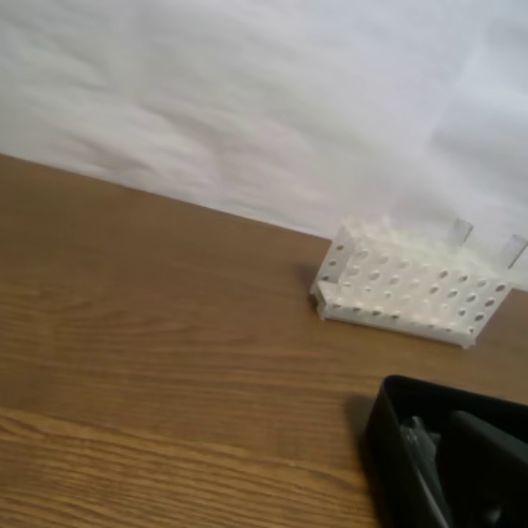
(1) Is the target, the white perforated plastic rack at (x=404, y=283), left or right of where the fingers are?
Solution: right
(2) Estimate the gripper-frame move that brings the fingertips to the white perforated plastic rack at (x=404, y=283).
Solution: 0.177 m right, then 0.152 m down, then 0.353 m forward
